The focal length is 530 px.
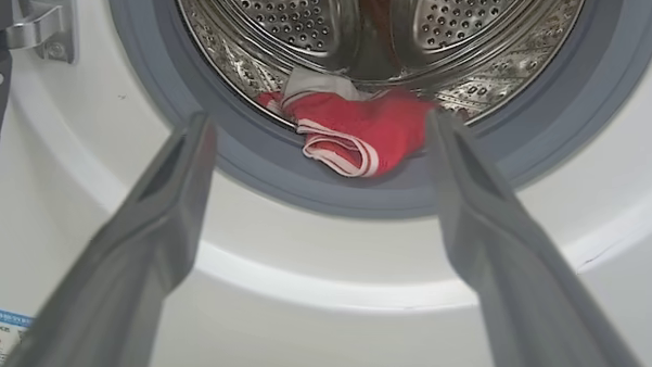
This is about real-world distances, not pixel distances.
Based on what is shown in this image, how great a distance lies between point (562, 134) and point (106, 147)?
324 millimetres

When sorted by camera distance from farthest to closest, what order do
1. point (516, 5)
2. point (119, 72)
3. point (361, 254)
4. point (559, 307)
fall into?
point (516, 5), point (361, 254), point (119, 72), point (559, 307)

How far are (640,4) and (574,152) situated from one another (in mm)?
110

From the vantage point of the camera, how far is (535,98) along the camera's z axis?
1.290 feet

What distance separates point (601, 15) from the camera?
1.076 feet

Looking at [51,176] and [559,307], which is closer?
[559,307]

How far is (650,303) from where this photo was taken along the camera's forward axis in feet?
1.39

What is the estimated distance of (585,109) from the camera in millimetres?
344

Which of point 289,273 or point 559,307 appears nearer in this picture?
point 559,307

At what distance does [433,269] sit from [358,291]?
2.51 inches

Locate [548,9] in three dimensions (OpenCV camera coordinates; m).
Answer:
(0.281, -0.218, 0.647)

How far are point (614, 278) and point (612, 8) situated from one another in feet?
0.67

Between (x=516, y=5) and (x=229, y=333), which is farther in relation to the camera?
(x=516, y=5)

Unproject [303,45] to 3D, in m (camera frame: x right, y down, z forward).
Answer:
(-0.034, -0.198, 0.753)

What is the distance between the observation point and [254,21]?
74.6 cm

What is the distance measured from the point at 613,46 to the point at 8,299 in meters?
0.52

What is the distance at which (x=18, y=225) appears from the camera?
0.43 metres

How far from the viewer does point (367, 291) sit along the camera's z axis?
1.502ft

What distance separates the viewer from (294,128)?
18.69 inches

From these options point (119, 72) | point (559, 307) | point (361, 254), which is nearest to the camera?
point (559, 307)

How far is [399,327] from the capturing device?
46.5cm

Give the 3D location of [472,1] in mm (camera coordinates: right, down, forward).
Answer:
(198, -244, 694)

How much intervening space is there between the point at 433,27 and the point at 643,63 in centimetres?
42.7
